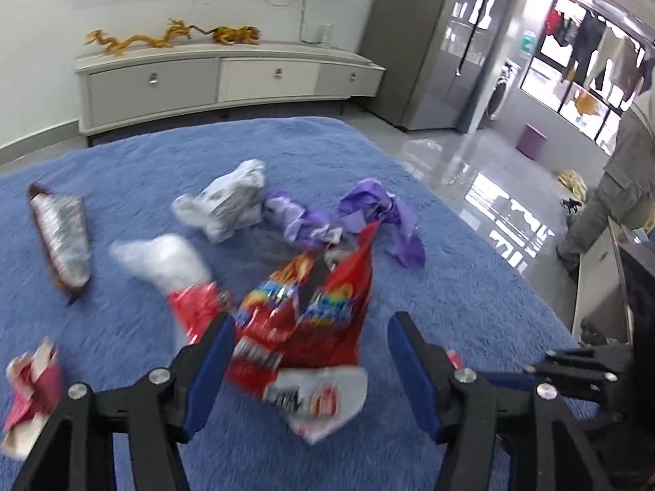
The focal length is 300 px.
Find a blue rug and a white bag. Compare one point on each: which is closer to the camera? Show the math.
Blue rug: at (439, 270), depth ≈ 24.0 cm
White bag: at (223, 201), depth ≈ 18.8 cm
Comparison: 18.8 < 24.0
Closer to the camera: white bag
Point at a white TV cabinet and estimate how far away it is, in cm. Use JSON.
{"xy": [229, 79], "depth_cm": 118.1}
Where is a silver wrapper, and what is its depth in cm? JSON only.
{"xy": [59, 241], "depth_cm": 15.1}
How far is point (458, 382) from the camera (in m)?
0.068
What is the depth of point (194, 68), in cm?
103.2
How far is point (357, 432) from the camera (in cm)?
13.5
